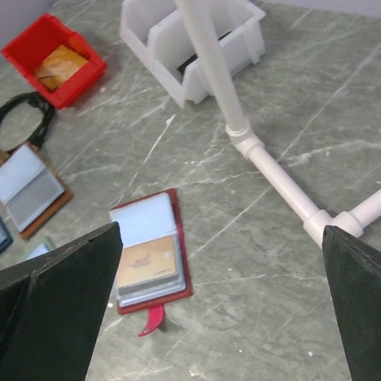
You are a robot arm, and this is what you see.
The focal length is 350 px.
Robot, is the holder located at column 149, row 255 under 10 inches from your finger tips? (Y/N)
N

